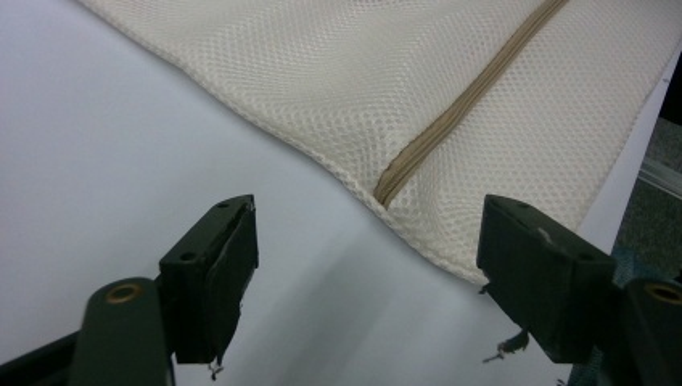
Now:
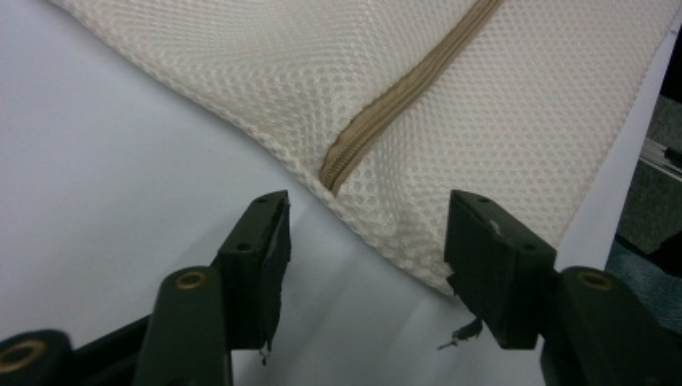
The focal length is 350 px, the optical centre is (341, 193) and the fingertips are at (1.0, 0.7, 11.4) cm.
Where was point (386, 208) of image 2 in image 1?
[425, 218]
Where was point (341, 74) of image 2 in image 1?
[392, 117]
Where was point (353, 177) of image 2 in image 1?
[400, 194]
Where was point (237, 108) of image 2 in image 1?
[310, 141]
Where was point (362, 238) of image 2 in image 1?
[406, 242]
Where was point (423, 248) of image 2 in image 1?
[455, 250]
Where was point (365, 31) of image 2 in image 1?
[408, 83]
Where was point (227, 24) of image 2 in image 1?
[298, 75]
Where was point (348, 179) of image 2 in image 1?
[397, 196]
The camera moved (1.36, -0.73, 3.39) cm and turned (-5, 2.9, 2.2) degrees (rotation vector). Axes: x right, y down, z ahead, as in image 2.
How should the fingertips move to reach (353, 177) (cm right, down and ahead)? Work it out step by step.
Match in image 1: (400, 194)
Lens distortion: small
With the camera's turn undone = (400, 194) rotated by (5, -2.9, -2.2) degrees = (382, 162)
Shift in x = 382 − 353 = 29 px
Pixels from centre = 382 − 341 = 41 px
Depth = (focal length × move right − pixels from centre × move ahead) / shift = (350 × 1.36 − 41 × 3.39) / 29 = (476 − 138.99) / 29 = 337.01 / 29 = 11.6 cm
Right of the camera = (x − centre x) × depth / focal length = (353 − 341) × 11.6 / 350 = 0.4 cm
Down from the camera = (y − centre y) × depth / focal length = (177 − 193) × 11.6 / 350 = -0.5 cm
From the fingertips = (right, down, depth) − fingertips = (0.4, -0.5, 11.6) − (1.0, 0.7, 11.4) = (-0.6, -1.2, 0.2) cm
If I closed now, would that point be between the fingertips? maybe
